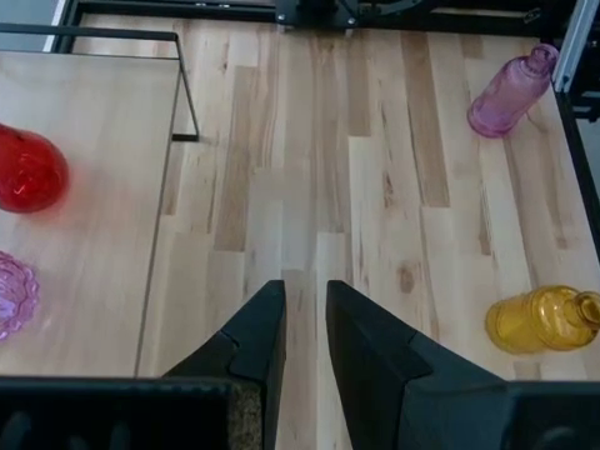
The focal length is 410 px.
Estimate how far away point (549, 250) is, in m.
0.513
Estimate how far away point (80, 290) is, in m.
0.327
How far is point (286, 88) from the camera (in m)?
0.590
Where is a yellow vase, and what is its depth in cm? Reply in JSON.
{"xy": [553, 318], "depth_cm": 38.2}
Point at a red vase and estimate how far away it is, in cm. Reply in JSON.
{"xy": [19, 168], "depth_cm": 31.3}
